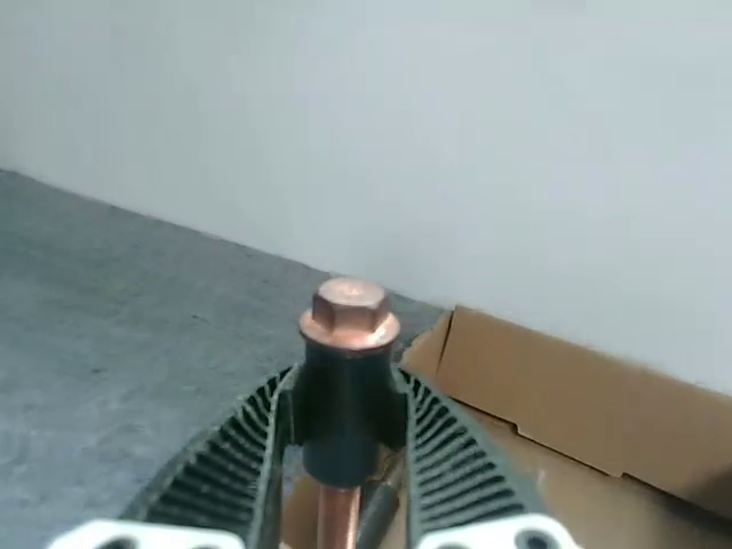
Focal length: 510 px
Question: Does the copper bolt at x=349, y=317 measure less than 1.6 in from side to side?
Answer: yes

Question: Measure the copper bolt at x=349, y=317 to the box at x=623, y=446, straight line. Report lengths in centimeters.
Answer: 19.4 cm

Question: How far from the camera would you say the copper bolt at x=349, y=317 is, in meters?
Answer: Roughly 0.101 m from the viewpoint.

